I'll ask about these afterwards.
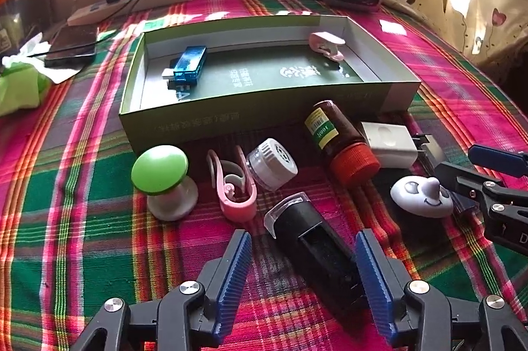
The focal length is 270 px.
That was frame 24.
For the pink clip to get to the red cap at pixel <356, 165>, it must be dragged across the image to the right.
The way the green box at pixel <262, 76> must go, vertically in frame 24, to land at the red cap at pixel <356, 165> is down.
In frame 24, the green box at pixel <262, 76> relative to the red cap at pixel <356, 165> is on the left.
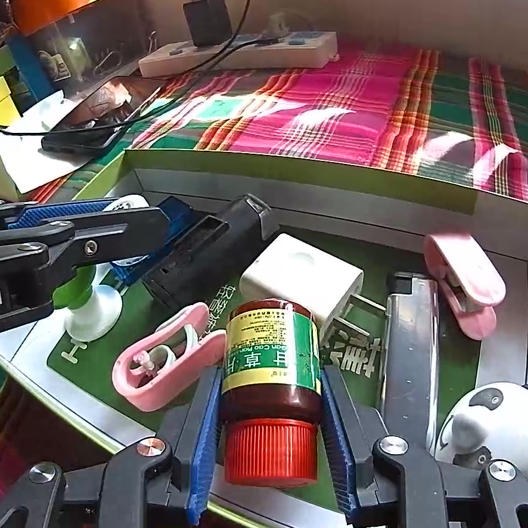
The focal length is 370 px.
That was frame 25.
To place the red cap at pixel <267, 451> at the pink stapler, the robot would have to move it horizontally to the right in the image.
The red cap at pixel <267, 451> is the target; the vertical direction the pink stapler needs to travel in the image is down.
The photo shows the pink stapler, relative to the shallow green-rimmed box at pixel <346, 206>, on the right.
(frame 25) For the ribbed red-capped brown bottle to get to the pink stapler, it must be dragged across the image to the right.
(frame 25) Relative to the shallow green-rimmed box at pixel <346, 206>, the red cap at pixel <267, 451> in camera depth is closer.
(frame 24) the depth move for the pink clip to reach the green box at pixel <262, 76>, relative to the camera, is farther
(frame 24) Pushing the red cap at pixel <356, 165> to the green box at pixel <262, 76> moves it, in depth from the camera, farther
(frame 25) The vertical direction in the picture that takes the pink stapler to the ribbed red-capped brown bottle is down.
